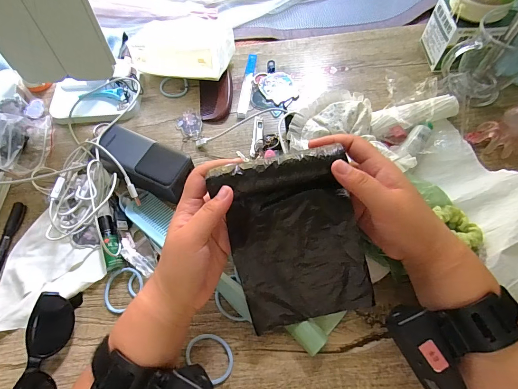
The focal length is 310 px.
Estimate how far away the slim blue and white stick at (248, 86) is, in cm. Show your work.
Edges: (253, 53), (240, 119)
True span ≈ 10.6 cm
Span in pixels = sqrt((253 - 240)^2 + (119 - 53)^2) = 67 px
Depth = focal length * true span / span in pixels = 310 * 10.6 / 67 = 49.0 cm
